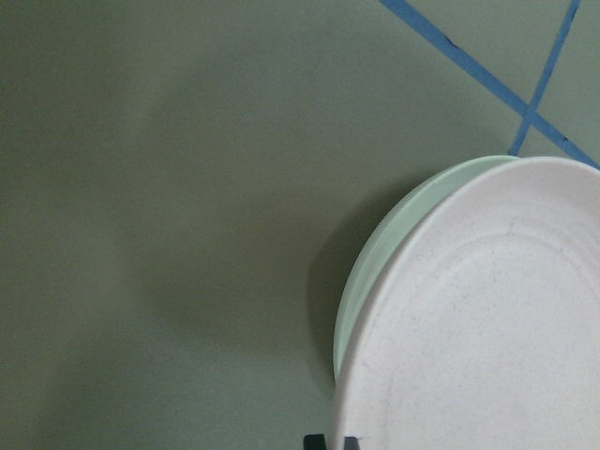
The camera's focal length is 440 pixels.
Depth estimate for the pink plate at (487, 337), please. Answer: 7.9 in
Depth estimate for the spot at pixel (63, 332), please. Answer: 8.2 in
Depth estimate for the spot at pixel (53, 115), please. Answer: 7.4 in
